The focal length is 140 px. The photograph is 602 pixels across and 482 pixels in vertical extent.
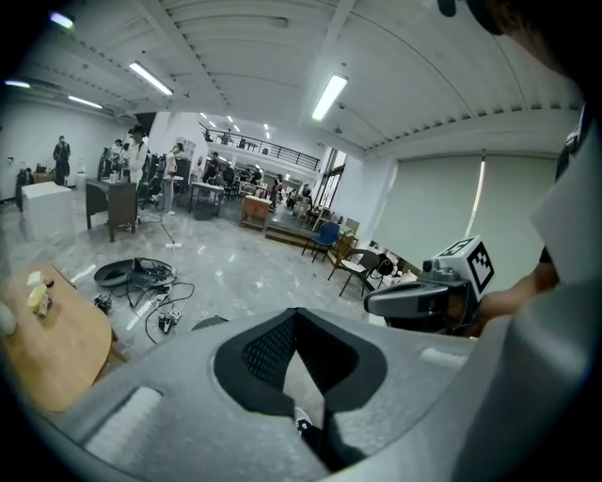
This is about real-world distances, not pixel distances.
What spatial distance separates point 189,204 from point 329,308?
3.71 m

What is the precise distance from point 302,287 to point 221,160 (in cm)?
476.2

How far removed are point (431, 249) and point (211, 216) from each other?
430.5 cm

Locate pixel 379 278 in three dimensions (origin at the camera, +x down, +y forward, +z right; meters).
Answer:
(0.673, 2.132, 1.338)

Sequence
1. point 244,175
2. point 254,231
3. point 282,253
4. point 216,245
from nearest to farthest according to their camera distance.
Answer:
point 216,245
point 282,253
point 254,231
point 244,175

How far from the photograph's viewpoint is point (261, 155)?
409.7 centimetres

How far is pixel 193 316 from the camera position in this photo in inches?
35.73

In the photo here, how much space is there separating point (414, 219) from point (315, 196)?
3317 millimetres

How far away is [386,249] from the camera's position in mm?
2454

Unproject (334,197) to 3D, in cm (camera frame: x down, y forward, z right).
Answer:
(-141.0, 475.6, 123.1)

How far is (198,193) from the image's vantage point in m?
3.07

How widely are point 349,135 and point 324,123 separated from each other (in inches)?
25.12

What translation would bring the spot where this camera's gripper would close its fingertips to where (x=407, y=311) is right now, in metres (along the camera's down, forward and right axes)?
(0.033, 0.023, 0.120)

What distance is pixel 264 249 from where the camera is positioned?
2552mm

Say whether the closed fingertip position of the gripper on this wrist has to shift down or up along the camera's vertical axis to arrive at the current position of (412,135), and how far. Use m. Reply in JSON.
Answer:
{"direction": "up", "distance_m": 1.891}

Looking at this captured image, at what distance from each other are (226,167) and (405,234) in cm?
526.9

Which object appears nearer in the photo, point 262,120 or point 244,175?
point 262,120

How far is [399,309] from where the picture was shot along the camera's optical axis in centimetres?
13.8

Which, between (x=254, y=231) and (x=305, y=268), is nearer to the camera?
(x=305, y=268)

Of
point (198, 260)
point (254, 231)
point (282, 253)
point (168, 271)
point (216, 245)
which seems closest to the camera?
point (168, 271)

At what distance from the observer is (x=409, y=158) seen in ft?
7.15

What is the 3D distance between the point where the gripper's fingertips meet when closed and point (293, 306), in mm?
1518

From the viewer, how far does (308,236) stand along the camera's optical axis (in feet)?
11.38

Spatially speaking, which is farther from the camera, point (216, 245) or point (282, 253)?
point (282, 253)

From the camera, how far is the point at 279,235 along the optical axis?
3276 millimetres

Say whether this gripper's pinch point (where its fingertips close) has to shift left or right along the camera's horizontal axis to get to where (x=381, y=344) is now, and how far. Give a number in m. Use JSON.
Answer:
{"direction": "right", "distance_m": 0.033}

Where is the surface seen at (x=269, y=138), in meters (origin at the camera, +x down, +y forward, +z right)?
(-3.171, 3.974, -0.941)
